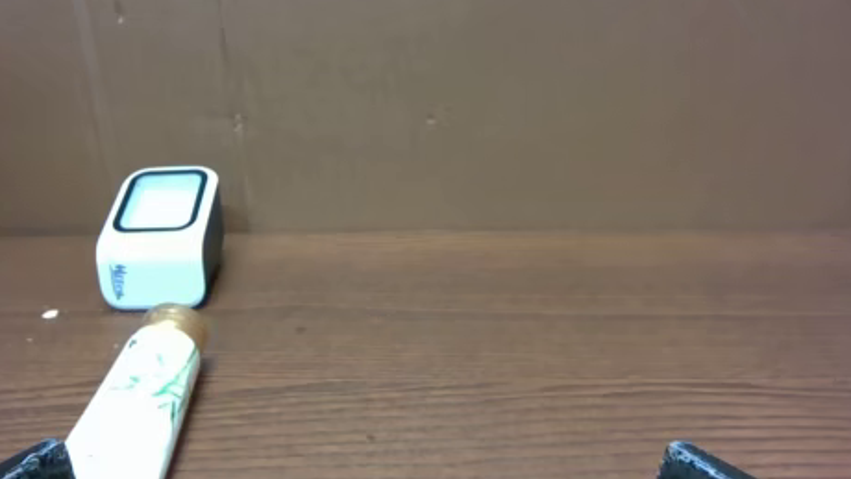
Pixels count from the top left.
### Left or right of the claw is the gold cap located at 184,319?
left

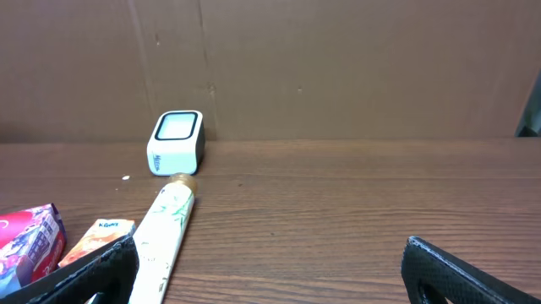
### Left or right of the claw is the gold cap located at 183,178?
left

